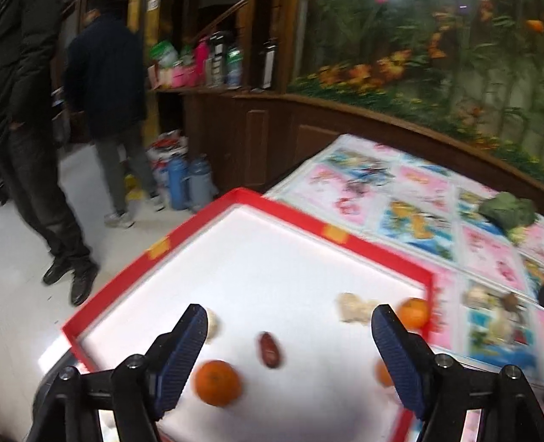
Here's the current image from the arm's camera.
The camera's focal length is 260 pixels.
the point at (217,297) distance to camera: 9.0 inches
the point at (211,438) or the point at (175,280) in front: the point at (211,438)
est. distance the point at (217,297) to the point at (175,280): 1.8 inches
depth at the point at (308,358): 7.4 inches
